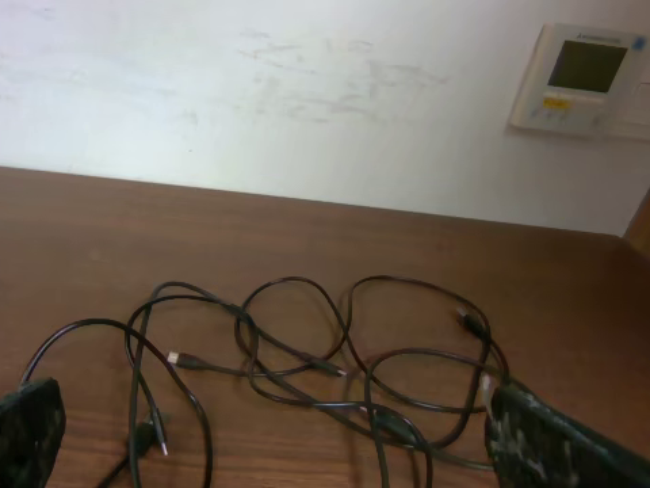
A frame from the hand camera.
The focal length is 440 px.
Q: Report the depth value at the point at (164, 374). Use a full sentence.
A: In camera coordinates, the point at (164, 374) has a depth of 310 mm.
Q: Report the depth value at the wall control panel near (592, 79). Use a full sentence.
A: In camera coordinates, the wall control panel near (592, 79) has a depth of 581 mm.
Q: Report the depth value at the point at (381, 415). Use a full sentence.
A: In camera coordinates, the point at (381, 415) has a depth of 310 mm.
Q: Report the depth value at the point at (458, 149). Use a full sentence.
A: In camera coordinates, the point at (458, 149) has a depth of 617 mm.
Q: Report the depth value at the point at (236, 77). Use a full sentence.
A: In camera coordinates, the point at (236, 77) has a depth of 547 mm.
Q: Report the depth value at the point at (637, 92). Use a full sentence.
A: In camera coordinates, the point at (637, 92) has a depth of 598 mm.
